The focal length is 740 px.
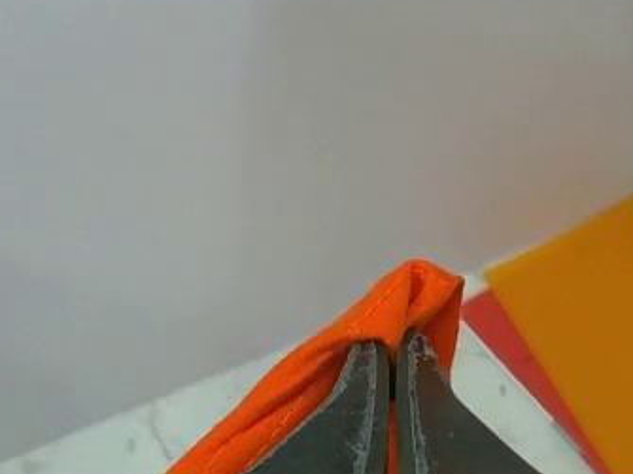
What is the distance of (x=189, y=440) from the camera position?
84.3 centimetres

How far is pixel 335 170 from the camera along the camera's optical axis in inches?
29.41

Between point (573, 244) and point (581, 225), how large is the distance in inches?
1.13

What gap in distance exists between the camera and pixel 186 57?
0.662 meters

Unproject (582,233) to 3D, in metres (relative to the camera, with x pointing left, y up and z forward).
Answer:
(-0.298, 0.004, 0.798)

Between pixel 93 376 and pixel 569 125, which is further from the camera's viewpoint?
pixel 93 376

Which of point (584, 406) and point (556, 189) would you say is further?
point (556, 189)

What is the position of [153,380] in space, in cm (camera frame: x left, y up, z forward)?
(18.9, -16.9, 89.5)

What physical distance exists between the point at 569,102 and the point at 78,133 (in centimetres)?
47.2

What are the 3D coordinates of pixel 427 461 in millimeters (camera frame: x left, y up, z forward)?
(-13, -26, 83)

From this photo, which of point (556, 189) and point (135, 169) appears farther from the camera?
point (556, 189)

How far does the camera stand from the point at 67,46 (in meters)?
0.646

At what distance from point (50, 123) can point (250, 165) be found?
0.180 m

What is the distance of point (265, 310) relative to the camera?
0.848m

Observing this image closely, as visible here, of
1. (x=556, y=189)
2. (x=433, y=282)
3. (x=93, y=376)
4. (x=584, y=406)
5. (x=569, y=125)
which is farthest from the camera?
(x=93, y=376)

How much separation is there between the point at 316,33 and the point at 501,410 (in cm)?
39.3

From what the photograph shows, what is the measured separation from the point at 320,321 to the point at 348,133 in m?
0.250

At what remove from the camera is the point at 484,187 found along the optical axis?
0.777 metres

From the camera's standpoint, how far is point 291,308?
0.851 meters

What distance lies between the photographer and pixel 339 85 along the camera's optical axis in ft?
2.268

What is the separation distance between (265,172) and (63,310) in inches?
10.67

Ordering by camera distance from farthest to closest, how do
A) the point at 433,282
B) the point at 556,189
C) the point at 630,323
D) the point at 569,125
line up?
1. the point at 556,189
2. the point at 569,125
3. the point at 630,323
4. the point at 433,282

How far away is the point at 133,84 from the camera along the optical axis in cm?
67.2
